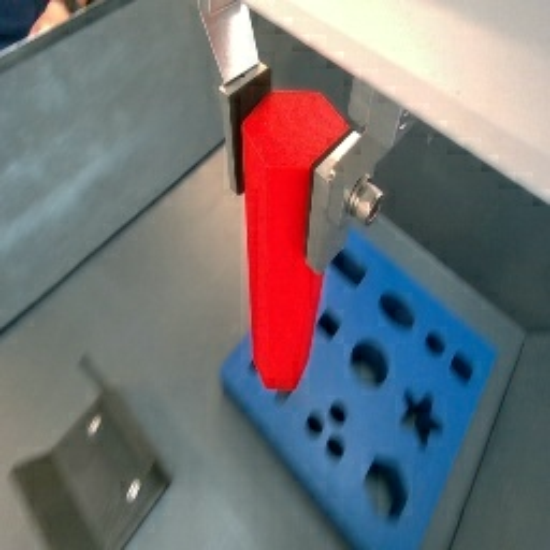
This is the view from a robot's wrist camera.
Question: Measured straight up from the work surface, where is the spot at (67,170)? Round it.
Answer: 7 cm.

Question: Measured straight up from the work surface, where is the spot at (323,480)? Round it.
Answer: 5 cm.

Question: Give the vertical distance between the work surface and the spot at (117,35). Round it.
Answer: 13 cm.

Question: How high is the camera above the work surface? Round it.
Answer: 40 cm.

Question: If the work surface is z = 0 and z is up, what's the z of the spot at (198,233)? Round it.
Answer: 0 cm.

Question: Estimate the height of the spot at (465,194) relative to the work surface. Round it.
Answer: 9 cm.

